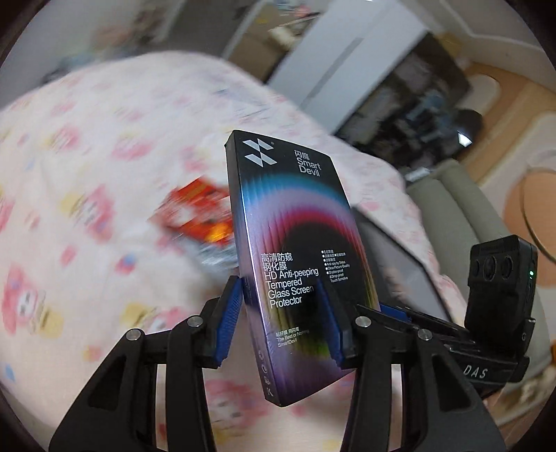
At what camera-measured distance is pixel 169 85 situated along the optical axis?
1.769ft

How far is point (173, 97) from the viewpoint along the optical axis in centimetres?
50.8

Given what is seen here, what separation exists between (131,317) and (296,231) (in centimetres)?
25.1

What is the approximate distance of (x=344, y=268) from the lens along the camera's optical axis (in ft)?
0.438

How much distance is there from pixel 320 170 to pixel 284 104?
104.0 centimetres

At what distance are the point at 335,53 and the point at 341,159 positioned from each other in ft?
3.844

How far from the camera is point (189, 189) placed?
1.265ft

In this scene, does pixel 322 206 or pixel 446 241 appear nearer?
pixel 322 206

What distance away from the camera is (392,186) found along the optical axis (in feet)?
3.592

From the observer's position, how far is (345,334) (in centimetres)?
7.2

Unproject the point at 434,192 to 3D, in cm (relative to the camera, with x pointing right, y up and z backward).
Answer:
(109.2, 25.0, -116.5)

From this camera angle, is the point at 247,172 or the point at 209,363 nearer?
the point at 209,363

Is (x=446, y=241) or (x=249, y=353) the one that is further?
(x=446, y=241)

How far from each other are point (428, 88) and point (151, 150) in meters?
2.196

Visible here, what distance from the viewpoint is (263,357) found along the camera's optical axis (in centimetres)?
9.6

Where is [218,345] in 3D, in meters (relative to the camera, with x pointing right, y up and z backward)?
(-0.021, -0.043, -0.069)

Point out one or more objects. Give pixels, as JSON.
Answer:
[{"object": "bedspread", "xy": [87, 146]}]

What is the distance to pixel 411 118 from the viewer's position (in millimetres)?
1524
